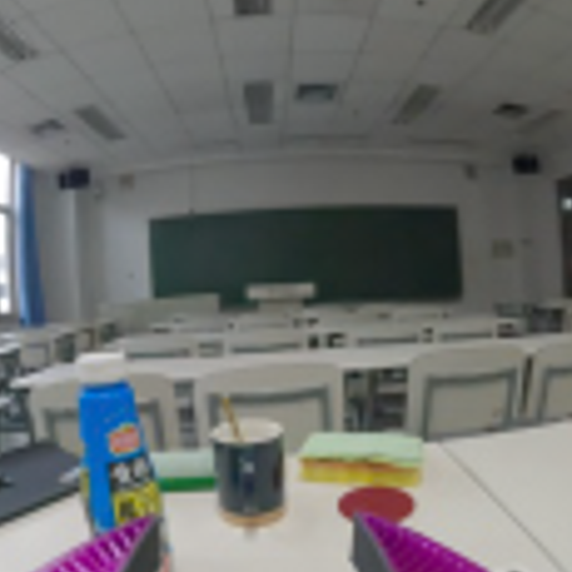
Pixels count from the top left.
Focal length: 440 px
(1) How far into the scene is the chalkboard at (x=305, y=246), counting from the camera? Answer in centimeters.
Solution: I'd say 584.9 centimeters.
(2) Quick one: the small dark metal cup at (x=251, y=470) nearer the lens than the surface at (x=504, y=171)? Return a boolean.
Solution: True
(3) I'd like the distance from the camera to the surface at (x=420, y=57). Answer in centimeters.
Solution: I'd say 362.0 centimeters.
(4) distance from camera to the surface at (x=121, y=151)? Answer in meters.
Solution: Looks like 5.380 meters.
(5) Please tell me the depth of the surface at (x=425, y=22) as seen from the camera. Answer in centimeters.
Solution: About 301.2 centimeters.
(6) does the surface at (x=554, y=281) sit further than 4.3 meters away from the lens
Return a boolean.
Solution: True
